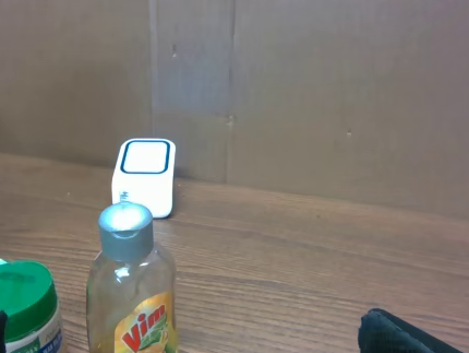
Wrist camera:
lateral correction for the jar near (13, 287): left
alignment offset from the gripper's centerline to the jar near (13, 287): left by 0.134 m, then down by 0.101 m
